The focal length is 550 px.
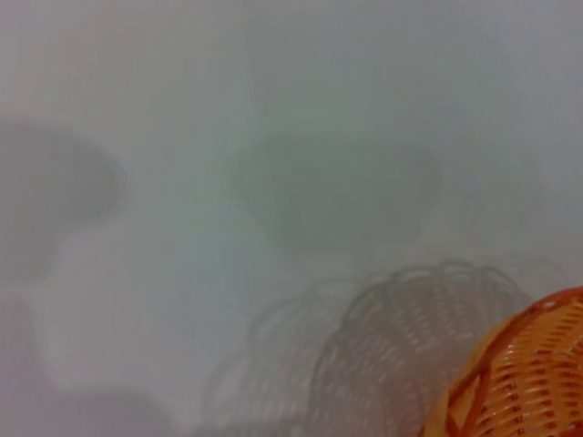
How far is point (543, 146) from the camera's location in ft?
1.167

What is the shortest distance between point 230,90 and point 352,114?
2.61 inches

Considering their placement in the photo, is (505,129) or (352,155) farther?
(505,129)

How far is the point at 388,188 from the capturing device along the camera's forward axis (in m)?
0.272

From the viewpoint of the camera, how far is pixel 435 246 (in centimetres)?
28.1

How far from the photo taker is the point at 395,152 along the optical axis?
28.1 centimetres

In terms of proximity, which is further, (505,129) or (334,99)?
(505,129)

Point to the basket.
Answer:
(532, 373)

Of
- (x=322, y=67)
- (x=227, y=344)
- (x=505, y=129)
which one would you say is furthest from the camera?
(x=505, y=129)

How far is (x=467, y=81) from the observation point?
329mm

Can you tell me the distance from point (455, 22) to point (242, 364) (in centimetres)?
24.2

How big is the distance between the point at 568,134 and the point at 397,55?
15.3 centimetres

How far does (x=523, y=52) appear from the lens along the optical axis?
37.0 cm

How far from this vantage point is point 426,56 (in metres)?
0.313

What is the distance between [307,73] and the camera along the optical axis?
0.864 ft

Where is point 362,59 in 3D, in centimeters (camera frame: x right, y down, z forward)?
(3.9, -8.3, 28.6)

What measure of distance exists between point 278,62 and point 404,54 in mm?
87

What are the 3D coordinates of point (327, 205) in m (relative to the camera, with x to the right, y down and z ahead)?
(0.019, -0.007, 0.252)
